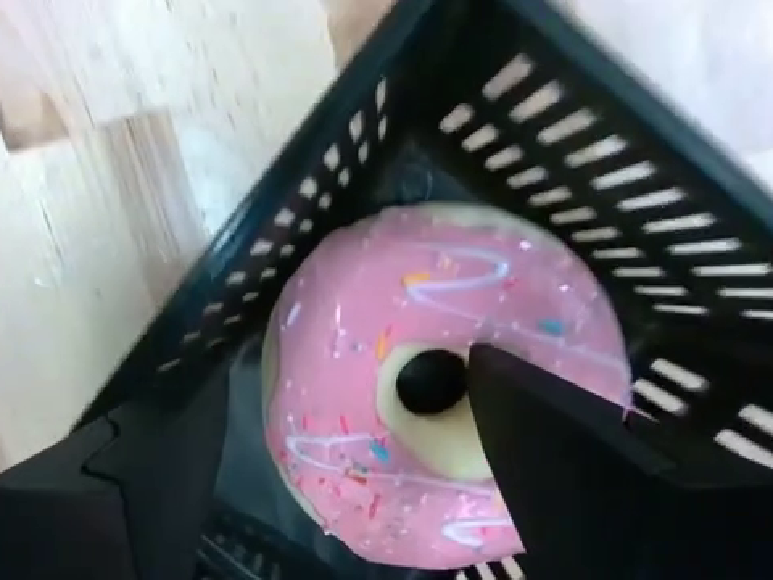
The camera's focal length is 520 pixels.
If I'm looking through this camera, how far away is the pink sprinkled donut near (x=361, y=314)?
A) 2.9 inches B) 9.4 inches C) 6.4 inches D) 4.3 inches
D)
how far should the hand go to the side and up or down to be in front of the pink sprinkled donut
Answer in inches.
Left 0.0 inches / up 0.5 inches
